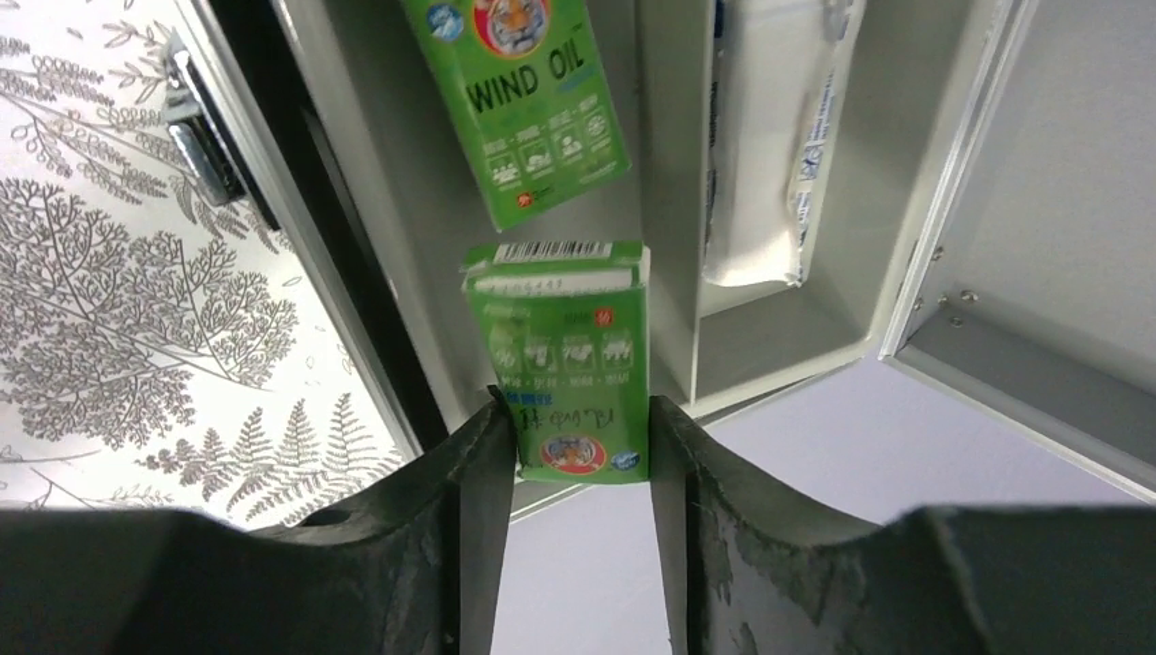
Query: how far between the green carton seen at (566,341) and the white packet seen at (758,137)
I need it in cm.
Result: 7.4 centimeters
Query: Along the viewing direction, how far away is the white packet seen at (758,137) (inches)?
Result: 5.7 inches
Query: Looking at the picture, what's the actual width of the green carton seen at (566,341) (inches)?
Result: 1.3 inches
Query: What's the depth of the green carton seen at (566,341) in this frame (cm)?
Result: 11.9 centimeters
